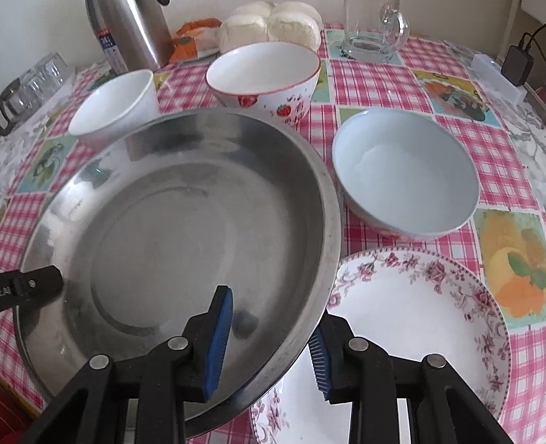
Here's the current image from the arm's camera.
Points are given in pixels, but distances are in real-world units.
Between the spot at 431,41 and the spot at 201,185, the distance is 53.0cm.
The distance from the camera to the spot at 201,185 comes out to 18.9cm.
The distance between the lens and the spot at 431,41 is 36.8cm.
